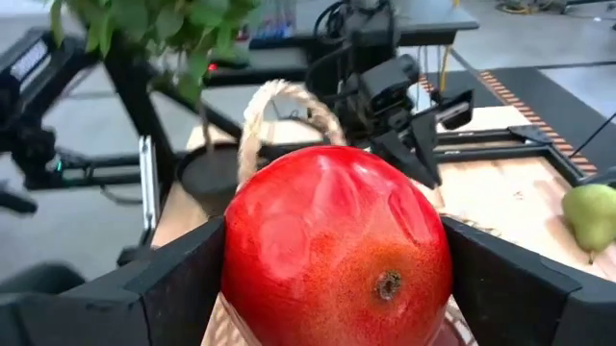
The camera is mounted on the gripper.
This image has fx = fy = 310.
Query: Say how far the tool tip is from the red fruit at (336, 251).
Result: 1.2 inches
